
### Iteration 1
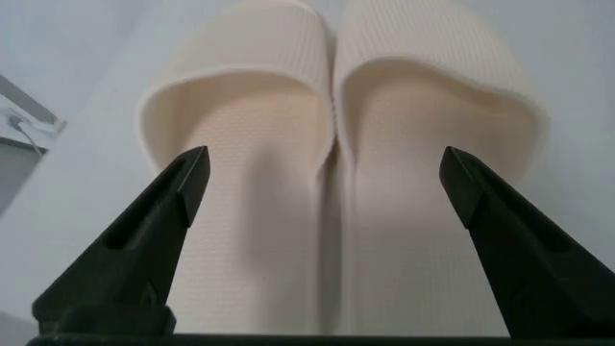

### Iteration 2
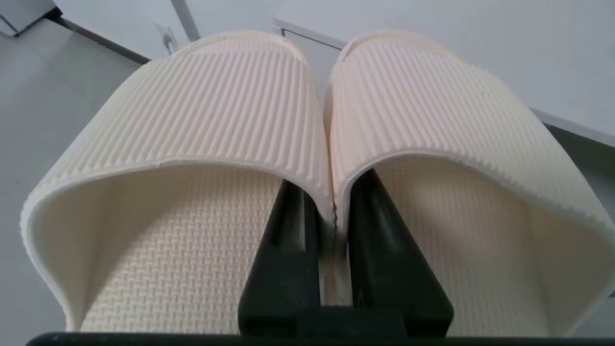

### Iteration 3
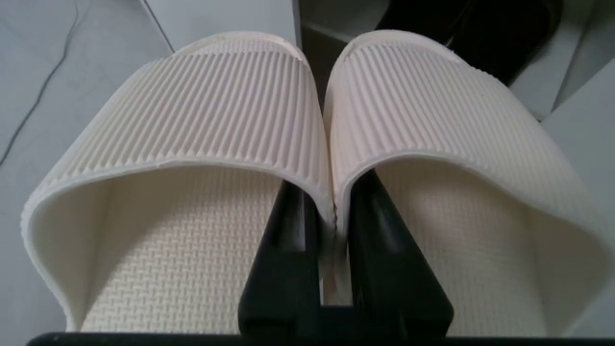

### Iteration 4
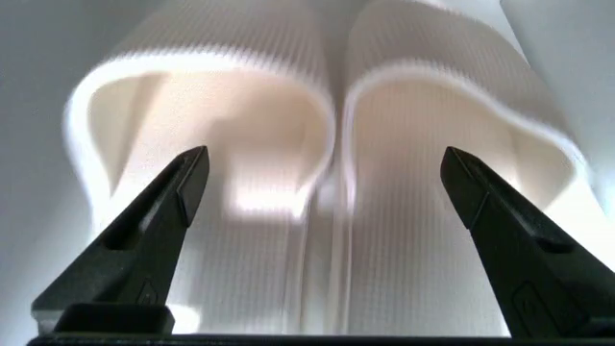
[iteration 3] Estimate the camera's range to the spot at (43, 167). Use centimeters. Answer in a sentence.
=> The spot at (43, 167) lies at roughly 84.0 cm from the camera.
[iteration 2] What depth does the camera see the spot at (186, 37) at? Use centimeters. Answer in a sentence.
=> In camera coordinates, the spot at (186, 37) has a depth of 90.9 cm.
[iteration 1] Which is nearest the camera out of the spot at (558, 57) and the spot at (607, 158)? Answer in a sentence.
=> The spot at (558, 57) and the spot at (607, 158) differ in depth, and the closer of them is the spot at (607, 158).
